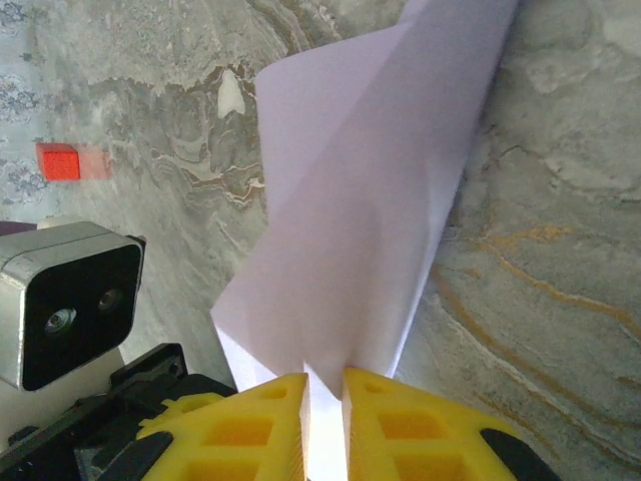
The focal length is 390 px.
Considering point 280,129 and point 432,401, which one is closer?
point 432,401

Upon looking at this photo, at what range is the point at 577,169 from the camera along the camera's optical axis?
0.07 meters

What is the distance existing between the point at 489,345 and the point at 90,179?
0.39 meters

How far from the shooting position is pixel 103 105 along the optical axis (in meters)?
0.30

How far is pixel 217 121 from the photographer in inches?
6.30

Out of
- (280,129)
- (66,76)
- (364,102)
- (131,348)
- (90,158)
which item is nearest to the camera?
(364,102)

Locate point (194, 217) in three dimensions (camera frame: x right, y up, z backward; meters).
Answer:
(-0.062, 0.011, -0.191)

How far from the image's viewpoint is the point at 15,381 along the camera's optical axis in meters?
0.11

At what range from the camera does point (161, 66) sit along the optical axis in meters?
0.20

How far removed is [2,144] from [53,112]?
0.406ft

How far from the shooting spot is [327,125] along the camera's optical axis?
0.10 m

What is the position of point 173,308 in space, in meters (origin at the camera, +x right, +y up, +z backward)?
(-0.089, -0.040, -0.235)

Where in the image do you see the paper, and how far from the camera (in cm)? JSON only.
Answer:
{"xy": [361, 200], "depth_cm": 9.9}

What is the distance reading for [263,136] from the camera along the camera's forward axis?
0.427 ft

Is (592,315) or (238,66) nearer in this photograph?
(592,315)

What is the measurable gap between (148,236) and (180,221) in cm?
6.1

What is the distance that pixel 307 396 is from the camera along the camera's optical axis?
0.295 ft

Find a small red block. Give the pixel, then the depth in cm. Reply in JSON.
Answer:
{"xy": [58, 160], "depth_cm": 39.4}

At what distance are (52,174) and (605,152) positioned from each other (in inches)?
18.24
